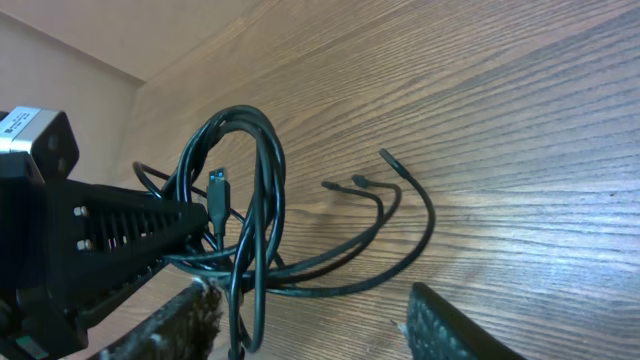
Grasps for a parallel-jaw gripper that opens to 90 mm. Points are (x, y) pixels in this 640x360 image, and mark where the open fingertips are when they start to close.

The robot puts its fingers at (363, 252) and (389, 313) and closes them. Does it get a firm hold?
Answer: No

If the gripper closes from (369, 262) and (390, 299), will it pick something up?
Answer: Yes

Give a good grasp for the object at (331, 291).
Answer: [[365, 266], [375, 301]]

